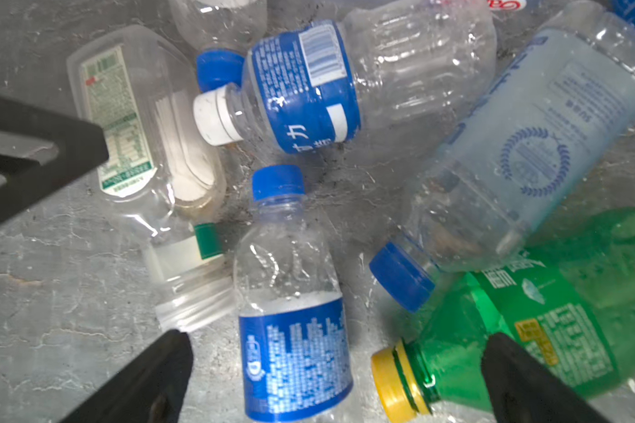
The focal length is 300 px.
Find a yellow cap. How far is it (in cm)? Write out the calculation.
Pixel: (390, 360)
Endpoints: (377, 391), (415, 377)
Size in the image = √((415 - 377)² + (391 - 377)²) = 40 px
True size ≈ 1.8 cm
Depth = focal length × true size / size in the image = 300 × 1.8 / 40 = 13.5 cm
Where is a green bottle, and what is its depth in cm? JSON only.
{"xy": [626, 292], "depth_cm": 12.3}
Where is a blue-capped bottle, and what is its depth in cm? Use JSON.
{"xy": [218, 2], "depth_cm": 17.6}
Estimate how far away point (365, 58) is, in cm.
14.7
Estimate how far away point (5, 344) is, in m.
0.222
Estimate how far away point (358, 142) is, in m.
0.204
